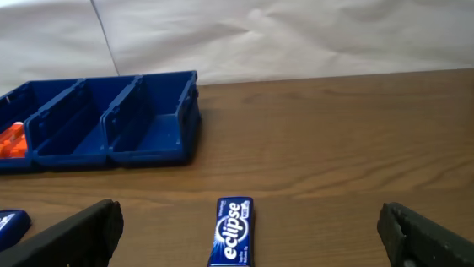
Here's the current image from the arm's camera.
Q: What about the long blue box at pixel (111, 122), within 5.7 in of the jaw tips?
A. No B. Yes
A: A
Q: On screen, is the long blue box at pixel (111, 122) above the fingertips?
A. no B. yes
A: B
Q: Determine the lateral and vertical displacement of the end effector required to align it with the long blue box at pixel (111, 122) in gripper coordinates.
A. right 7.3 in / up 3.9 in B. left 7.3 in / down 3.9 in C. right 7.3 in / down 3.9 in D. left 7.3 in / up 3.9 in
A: B
